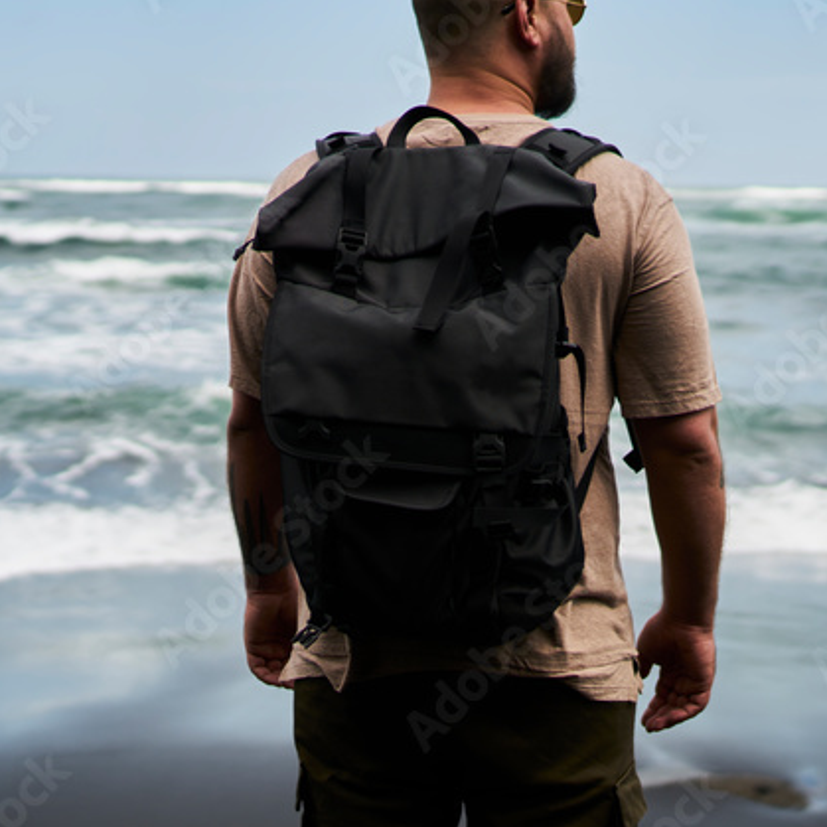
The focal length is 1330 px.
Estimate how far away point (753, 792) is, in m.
3.771
